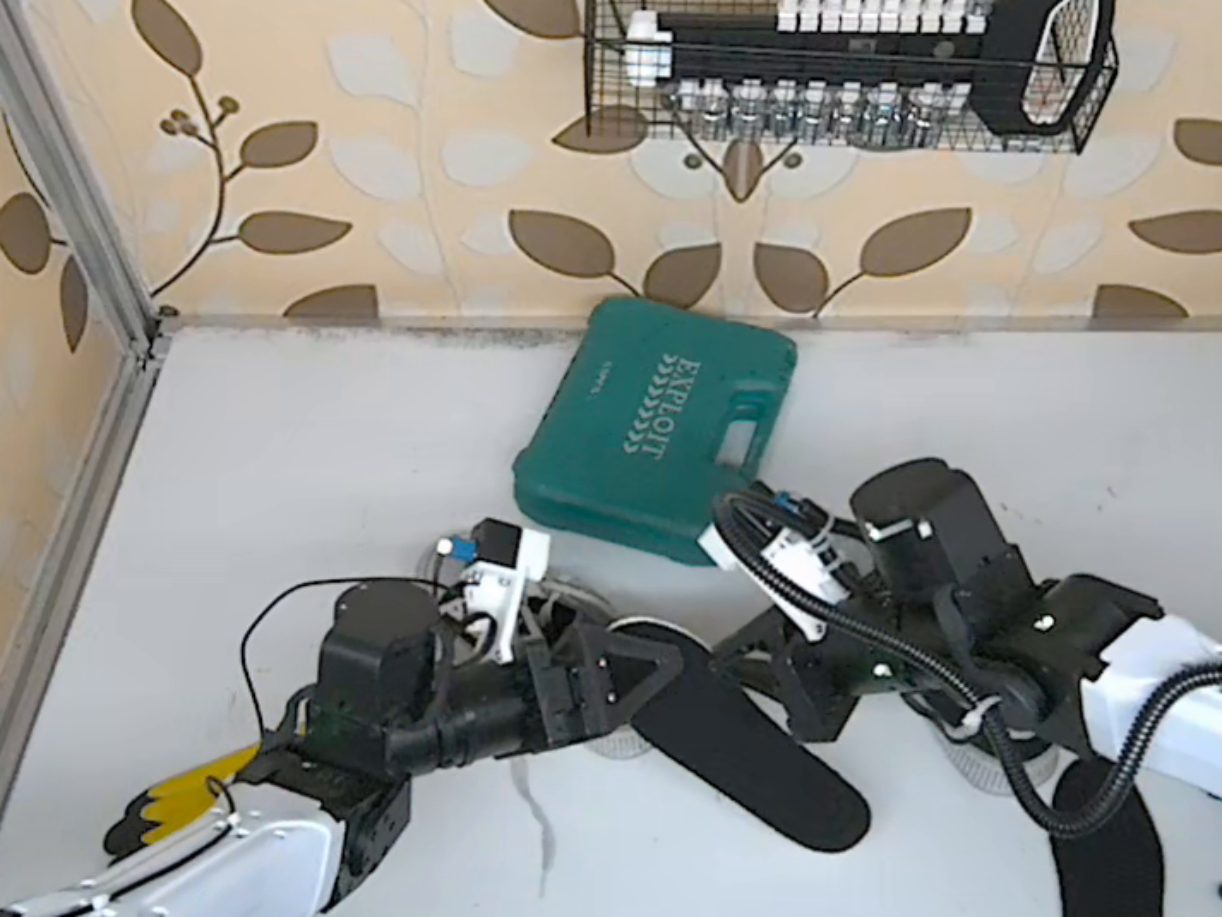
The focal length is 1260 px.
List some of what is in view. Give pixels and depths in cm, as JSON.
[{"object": "black socket bit holder", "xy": [1036, 53], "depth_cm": 85.8}]
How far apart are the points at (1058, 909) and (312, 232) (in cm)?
85.3
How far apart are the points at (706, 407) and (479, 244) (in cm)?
27.8
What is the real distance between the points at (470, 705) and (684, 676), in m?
0.137
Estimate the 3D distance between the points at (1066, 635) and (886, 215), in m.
0.633
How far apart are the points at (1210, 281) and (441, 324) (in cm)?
75.2
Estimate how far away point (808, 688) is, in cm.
72.2
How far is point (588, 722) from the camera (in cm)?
73.6
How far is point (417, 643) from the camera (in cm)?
69.0
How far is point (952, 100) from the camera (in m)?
0.889
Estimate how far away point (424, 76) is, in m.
1.049
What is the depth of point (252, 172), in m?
1.123
